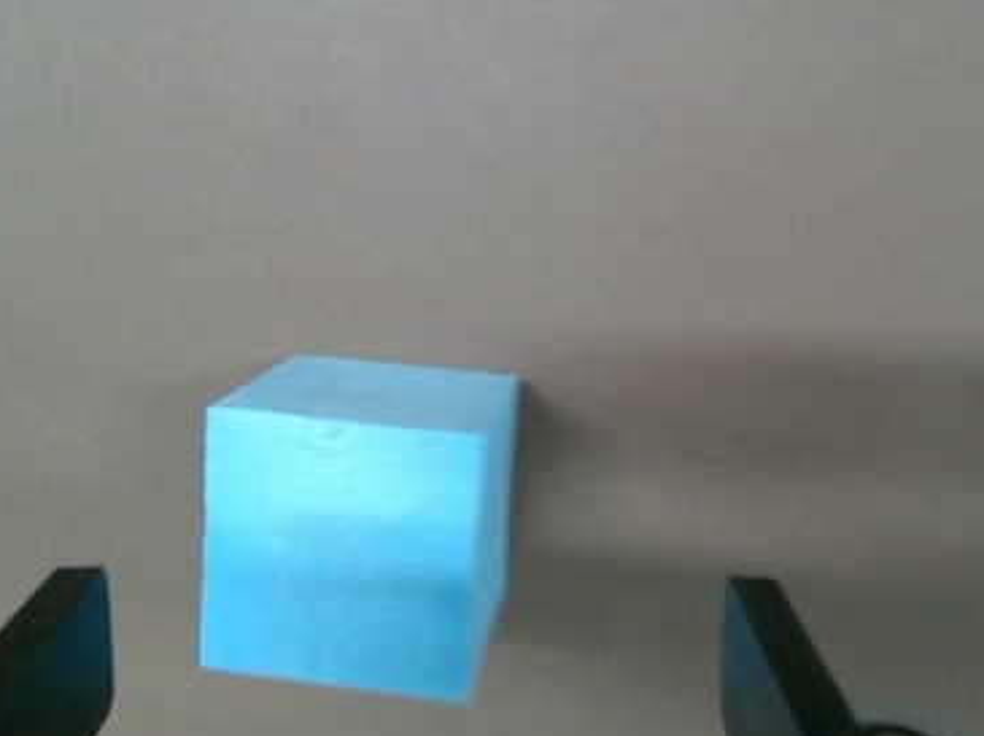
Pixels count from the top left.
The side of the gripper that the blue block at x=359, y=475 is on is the left.
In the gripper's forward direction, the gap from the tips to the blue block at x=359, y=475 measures 40 mm.
